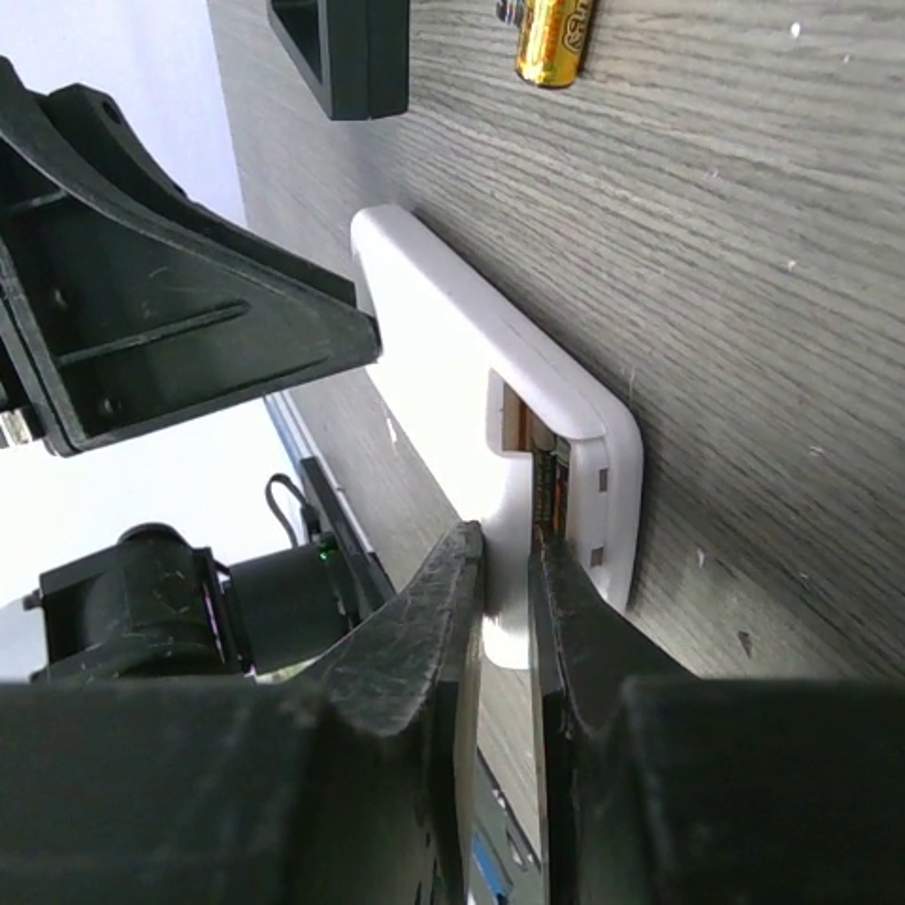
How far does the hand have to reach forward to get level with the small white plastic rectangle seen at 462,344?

0.046 m

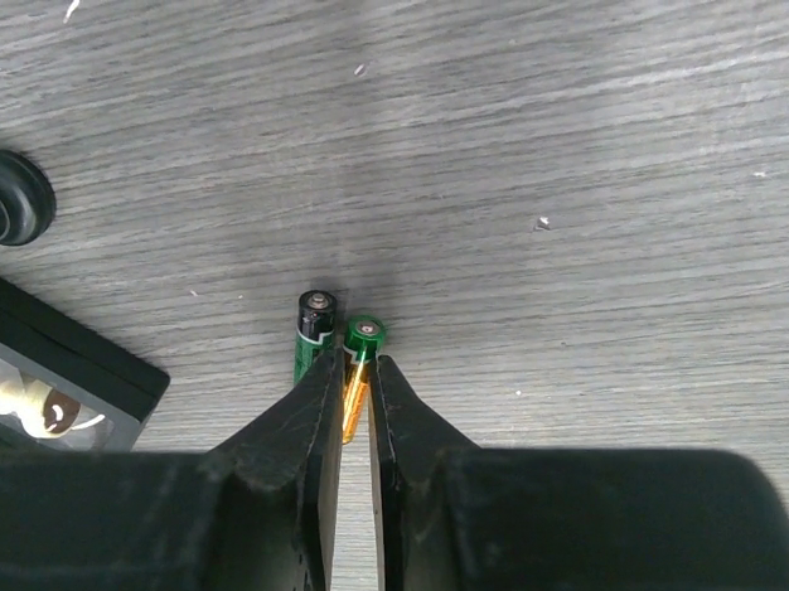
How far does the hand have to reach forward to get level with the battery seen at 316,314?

0.007 m

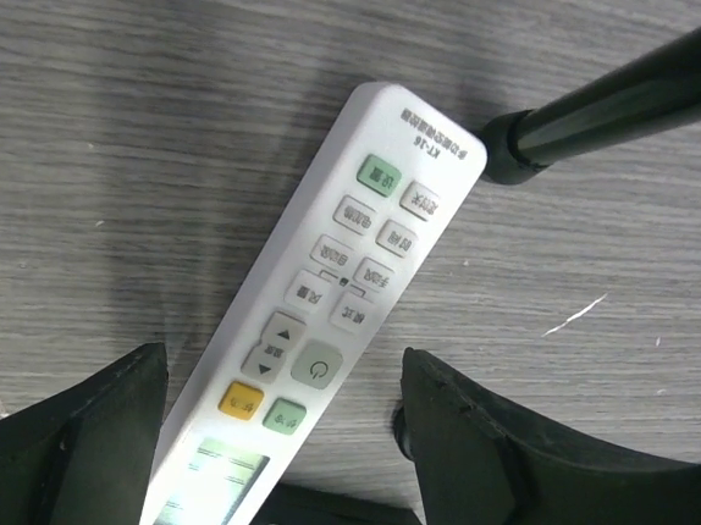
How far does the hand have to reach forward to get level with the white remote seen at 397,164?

0.023 m

